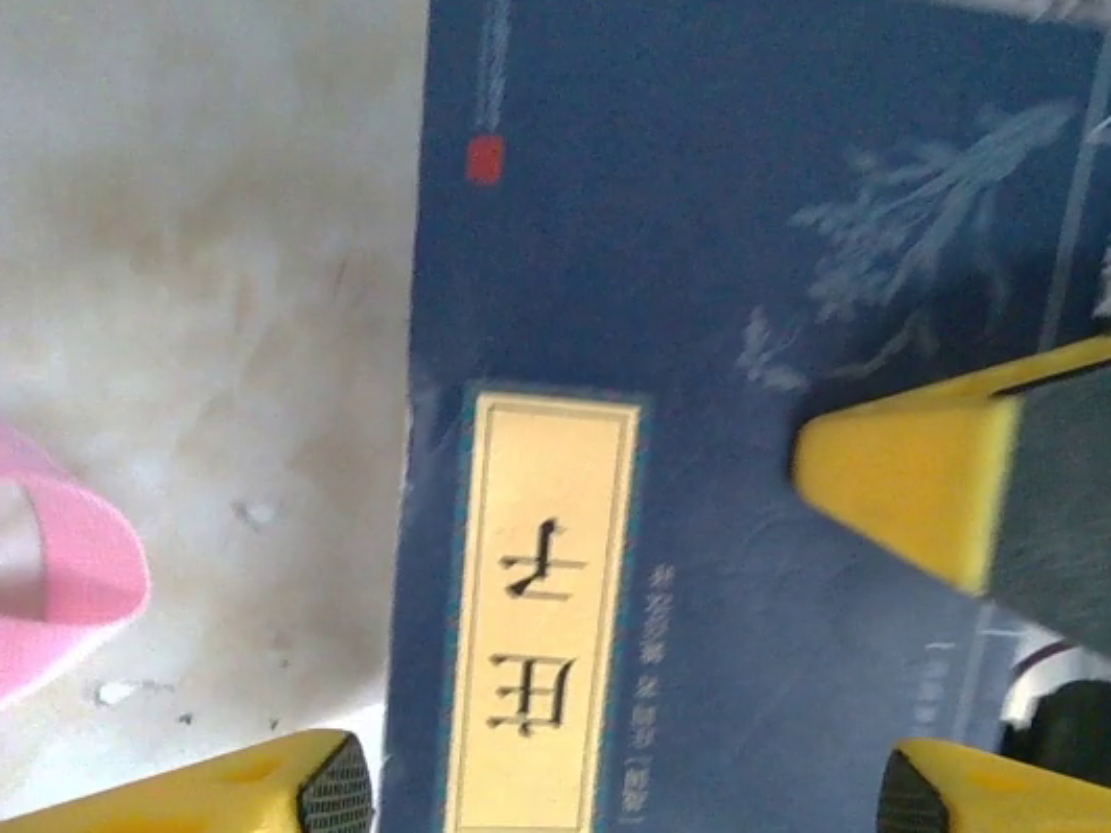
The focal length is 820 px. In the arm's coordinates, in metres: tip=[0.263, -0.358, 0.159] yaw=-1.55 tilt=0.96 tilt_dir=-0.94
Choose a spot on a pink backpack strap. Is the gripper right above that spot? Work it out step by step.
Pink backpack strap: pixel (55, 575)
Spot straight below the gripper: (160, 632)
Error right in the picture ≈ -0.023 m
Error up in the picture ≈ 0.015 m
Picture right, in the arm's axes = (cos(yaw), sin(yaw)) = (cos(-1.55), sin(-1.55)) = (0.021, -1.000)
Picture up, in the arm's axes = (-sin(yaw), cos(yaw)) = (1.000, 0.021)
Move = error right × picture right + error up × picture up = -0.023 × (0.021, -1.000) + 0.015 × (1.000, 0.021) = (0.015, 0.023) m
Goal = tip + move = (0.263, -0.358) + (0.015, 0.023) = (0.278, -0.335) m
Length of the move = √(0.015² + 0.023²) = 0.027 m
Lined up (within 0.02 m)? 0.027 ≥ 0.02, so no
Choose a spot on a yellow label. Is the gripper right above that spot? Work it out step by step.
Yellow label: pixel (539, 612)
Spot straight below the gripper: (160, 632)
Error right in the picture ≈ 0.036 m
Error up in the picture ≈ 0.009 m
Picture right, in the arm's axes = (cos(yaw), sin(yaw)) = (cos(-1.55), sin(-1.55)) = (0.021, -1.000)
Picture up, in the arm's axes = (-sin(yaw), cos(yaw)) = (1.000, 0.021)
Move = error right × picture right + error up × picture up = 0.036 × (0.021, -1.000) + 0.009 × (1.000, 0.021) = (0.010, -0.036) m
Goal = tip + move = (0.263, -0.358) + (0.010, -0.036) = (0.273, -0.394) m
Length of the move = √(0.010² + (-0.036)²) = 0.037 m
Lined up (within 0.02 m)? 0.037 ≥ 0.02, so no
